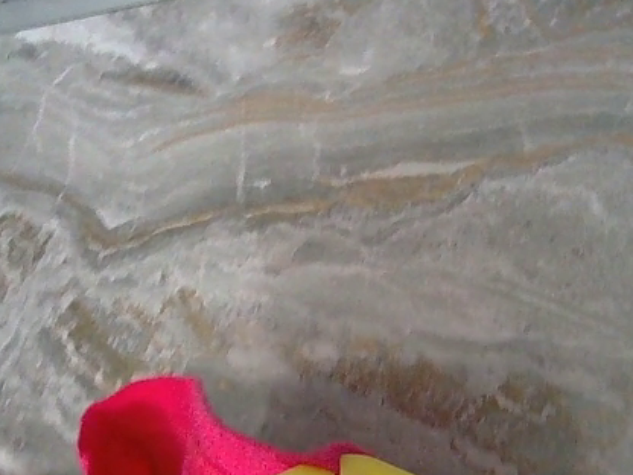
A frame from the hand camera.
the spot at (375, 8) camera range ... 0.291 m
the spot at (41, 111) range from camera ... 0.347 m
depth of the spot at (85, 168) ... 0.330 m
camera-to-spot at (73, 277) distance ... 0.321 m
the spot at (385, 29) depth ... 0.288 m
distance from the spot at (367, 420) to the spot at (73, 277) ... 0.175 m
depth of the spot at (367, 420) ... 0.259 m
